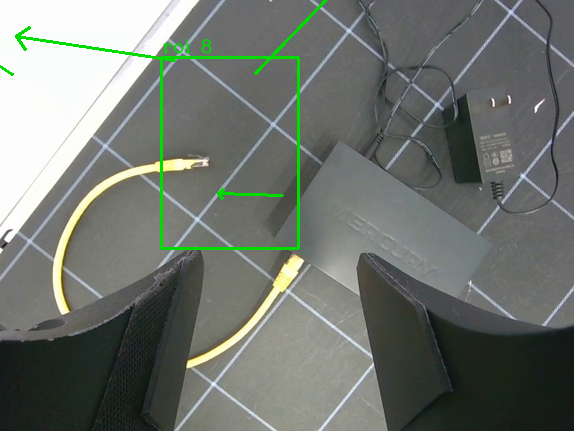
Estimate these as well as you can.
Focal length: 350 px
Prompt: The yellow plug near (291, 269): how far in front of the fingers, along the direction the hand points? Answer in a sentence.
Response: The approach depth from the fingertips to the yellow plug near (291, 269) is about 7.7 centimetres.

